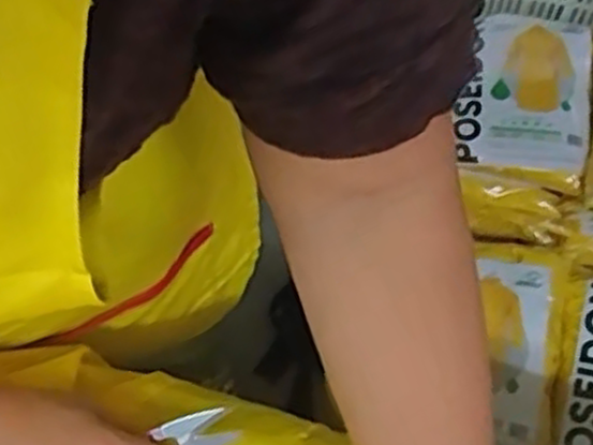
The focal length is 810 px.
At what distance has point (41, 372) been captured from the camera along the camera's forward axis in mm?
419

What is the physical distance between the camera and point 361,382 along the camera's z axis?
1.140 ft

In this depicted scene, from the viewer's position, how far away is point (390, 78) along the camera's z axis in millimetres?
269

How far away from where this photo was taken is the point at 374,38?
256 millimetres

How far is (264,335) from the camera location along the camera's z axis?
4.139 feet

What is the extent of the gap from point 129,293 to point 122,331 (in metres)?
0.087

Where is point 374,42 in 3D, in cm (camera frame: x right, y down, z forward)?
(2.5, -5.7, 25.7)

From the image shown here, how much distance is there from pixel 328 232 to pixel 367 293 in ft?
0.101

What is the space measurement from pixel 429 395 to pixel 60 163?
0.608 ft

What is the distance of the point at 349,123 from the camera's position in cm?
28.4

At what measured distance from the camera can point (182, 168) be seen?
17.14 inches

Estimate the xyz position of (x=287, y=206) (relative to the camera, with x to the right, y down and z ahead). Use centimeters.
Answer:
(-0.4, -0.7, 35.3)

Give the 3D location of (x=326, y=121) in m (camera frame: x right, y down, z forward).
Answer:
(0.010, -0.035, 0.285)

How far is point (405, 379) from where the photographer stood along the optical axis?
340mm

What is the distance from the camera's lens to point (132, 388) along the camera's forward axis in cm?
42.9
